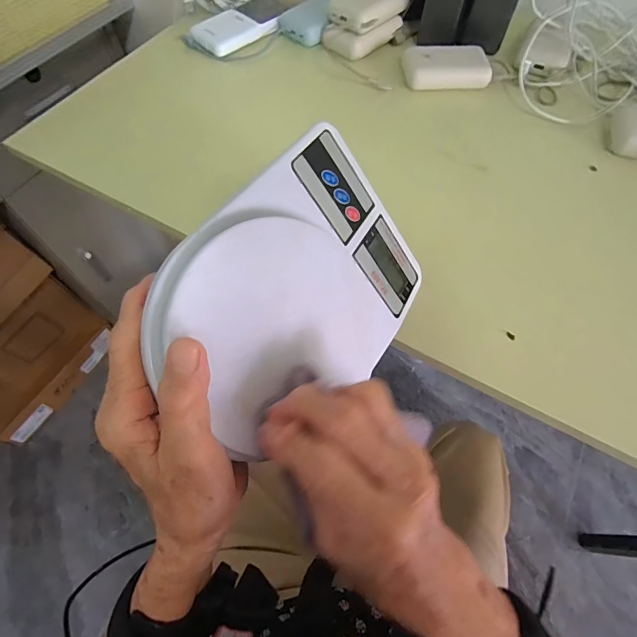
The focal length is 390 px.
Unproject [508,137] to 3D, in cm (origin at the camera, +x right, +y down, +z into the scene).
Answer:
(22.7, -21.6, 46.4)

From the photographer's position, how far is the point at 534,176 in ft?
1.455

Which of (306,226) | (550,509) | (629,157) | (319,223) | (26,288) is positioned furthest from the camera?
(550,509)

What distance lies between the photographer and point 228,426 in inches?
8.54

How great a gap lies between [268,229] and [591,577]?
113.0 cm

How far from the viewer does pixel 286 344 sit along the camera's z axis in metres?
0.235

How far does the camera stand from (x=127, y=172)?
0.431 meters

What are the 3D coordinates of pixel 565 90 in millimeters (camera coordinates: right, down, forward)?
(309, -284, 485)

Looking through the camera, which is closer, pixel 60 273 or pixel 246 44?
pixel 246 44

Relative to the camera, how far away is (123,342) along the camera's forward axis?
0.204m

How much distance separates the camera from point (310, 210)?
26.3 centimetres

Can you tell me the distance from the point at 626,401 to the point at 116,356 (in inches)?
22.83

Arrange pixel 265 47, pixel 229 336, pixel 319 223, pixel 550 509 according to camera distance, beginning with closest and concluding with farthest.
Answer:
pixel 229 336 < pixel 319 223 < pixel 265 47 < pixel 550 509

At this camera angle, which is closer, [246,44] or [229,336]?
[229,336]

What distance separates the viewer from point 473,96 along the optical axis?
492 mm

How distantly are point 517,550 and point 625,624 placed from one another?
0.253 metres

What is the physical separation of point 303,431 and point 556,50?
58.8cm

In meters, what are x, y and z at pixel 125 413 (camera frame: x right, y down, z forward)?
(-0.096, 0.047, 0.193)

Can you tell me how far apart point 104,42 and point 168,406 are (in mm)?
752

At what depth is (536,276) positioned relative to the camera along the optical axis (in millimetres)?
496

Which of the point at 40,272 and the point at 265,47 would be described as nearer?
the point at 265,47

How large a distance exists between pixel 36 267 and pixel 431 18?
858 millimetres

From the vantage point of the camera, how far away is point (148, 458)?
0.629ft
